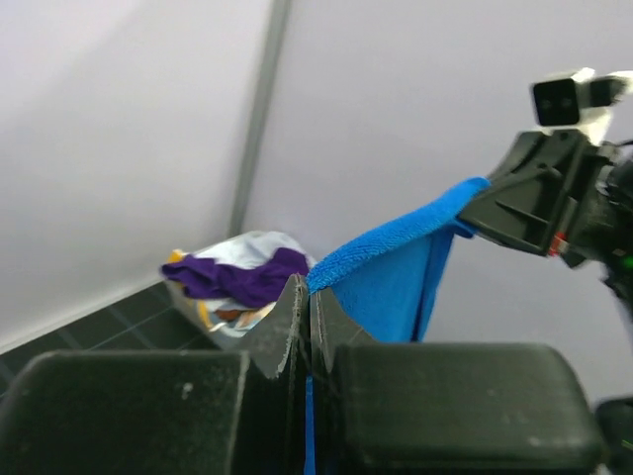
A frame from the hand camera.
<question>From where the camera stands, is point 254,299 or point 561,152 closer?</question>
<answer>point 561,152</answer>
<question>how far away is point 59,346 from the camera in this shot</question>
<answer>29.2 inches</answer>
<question>What's the range from the camera to point 266,270?</question>
<answer>37.3 inches</answer>
<question>Need to know if point 616,365 is further from the camera than point 313,206.</question>
<answer>nope</answer>
<question>What's the depth of point 138,50 in this frame?</question>
<answer>25.9 inches</answer>
<question>How far from point 254,299 is point 59,346?</question>
<answer>15.6 inches</answer>
